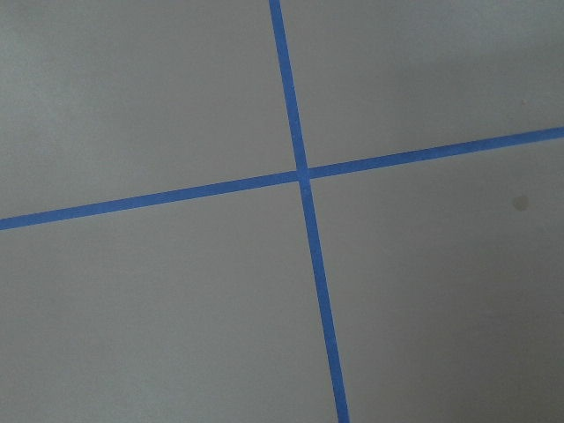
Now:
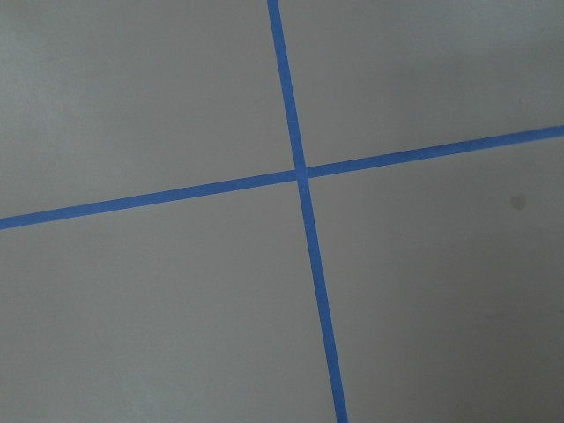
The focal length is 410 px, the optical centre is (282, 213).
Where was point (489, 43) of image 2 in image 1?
[491, 44]
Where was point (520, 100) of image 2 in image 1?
[522, 101]
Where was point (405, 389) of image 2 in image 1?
[407, 390]
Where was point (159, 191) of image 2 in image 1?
[161, 192]
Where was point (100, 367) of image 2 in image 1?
[101, 368]
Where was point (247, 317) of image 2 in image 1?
[248, 318]
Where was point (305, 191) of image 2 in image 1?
[307, 192]
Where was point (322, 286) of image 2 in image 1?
[323, 287]
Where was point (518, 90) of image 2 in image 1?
[520, 91]
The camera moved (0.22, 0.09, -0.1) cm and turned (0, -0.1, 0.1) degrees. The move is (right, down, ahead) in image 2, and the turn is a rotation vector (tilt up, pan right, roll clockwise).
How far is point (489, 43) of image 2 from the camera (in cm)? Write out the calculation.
Match in image 1: (491, 44)
Lens distortion: small
Without the rotation = (491, 44) rotated by (0, 0.1, -0.1) degrees = (492, 43)
Parallax in x = 492 − 489 = 3 px, too small to triangulate
Depth by eye ≈ 36.8 cm
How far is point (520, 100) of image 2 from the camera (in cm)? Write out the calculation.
Match in image 1: (522, 101)
Lens distortion: small
Without the rotation = (522, 101) rotated by (0, 0.1, -0.1) degrees = (523, 100)
Parallax in x = 523 − 520 = 3 px, too small to triangulate
Depth by eye ≈ 36.6 cm
